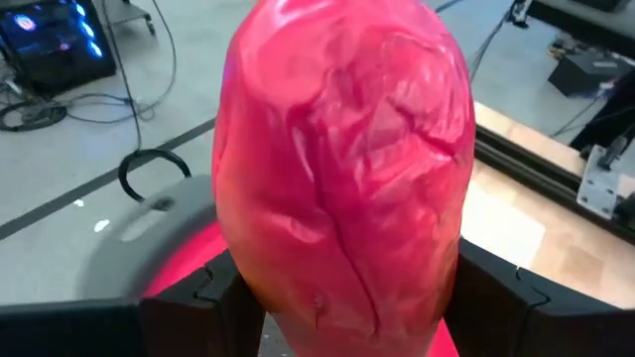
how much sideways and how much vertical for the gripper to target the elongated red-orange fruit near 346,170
The gripper is lined up with the elongated red-orange fruit near 346,170 once it moves 0.005 m to the left and 0.037 m up.

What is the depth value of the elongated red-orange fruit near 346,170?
The depth of the elongated red-orange fruit near 346,170 is 0.061 m.

